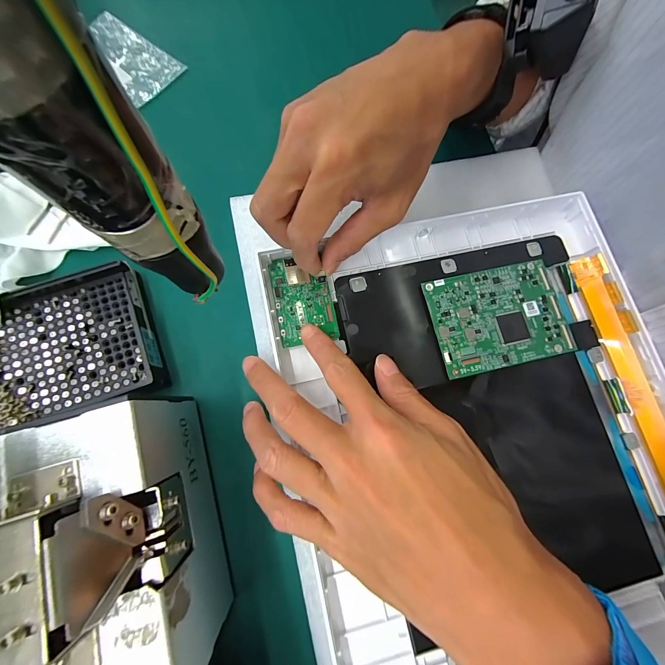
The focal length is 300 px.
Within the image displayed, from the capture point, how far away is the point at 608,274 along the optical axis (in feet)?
0.709

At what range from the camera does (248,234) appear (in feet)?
0.760

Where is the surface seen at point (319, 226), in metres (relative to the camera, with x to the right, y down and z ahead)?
(-0.007, -0.056, 0.160)

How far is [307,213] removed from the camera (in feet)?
0.513

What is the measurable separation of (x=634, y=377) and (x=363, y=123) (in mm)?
240

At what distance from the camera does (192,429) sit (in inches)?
7.29

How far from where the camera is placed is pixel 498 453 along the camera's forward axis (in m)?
0.422

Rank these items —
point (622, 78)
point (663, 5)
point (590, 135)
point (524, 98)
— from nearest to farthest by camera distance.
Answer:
point (663, 5), point (622, 78), point (590, 135), point (524, 98)

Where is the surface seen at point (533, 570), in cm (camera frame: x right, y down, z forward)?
(7.8, 9.2, 11.8)

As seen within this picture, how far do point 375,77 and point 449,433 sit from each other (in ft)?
0.589

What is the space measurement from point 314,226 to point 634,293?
230mm

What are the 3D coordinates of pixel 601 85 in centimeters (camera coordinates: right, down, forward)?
(17.3, -15.9, 19.6)

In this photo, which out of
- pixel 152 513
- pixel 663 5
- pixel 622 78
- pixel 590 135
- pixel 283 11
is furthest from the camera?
pixel 283 11

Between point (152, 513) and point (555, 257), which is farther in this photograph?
point (555, 257)

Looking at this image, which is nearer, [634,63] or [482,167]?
[634,63]

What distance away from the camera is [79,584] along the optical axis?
0.347 ft

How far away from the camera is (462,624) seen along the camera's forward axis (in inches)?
4.50

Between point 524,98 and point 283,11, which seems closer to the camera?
point 524,98

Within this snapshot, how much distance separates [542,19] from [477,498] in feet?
0.843

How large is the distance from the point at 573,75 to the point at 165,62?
1.081 ft

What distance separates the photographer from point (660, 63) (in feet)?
0.574

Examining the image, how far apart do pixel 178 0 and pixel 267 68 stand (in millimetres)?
135

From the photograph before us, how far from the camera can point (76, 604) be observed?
0.103 m
